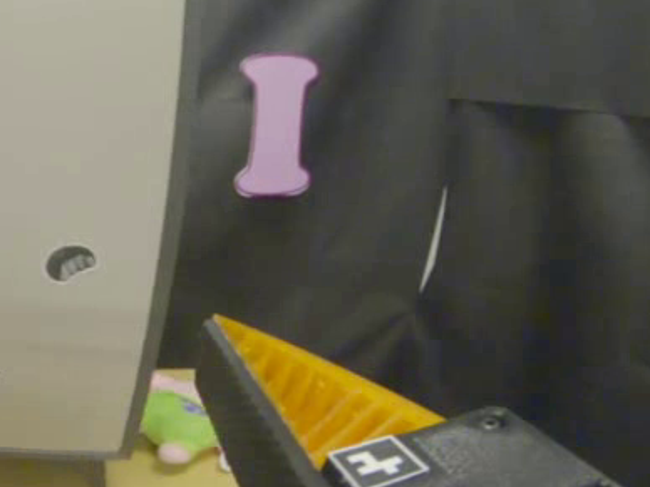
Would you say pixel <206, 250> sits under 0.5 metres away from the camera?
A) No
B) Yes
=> A)
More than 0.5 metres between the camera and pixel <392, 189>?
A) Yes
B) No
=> A)
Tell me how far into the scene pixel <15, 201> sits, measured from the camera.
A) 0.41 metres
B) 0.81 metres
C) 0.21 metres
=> A)
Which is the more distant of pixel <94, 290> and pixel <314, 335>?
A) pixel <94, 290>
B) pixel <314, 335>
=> B)
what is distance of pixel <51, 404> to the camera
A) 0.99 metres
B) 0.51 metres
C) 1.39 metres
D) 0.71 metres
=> B)
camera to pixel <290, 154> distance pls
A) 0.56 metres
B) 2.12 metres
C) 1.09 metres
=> C)
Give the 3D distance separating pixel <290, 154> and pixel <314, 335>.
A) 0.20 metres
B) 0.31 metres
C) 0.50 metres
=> C)
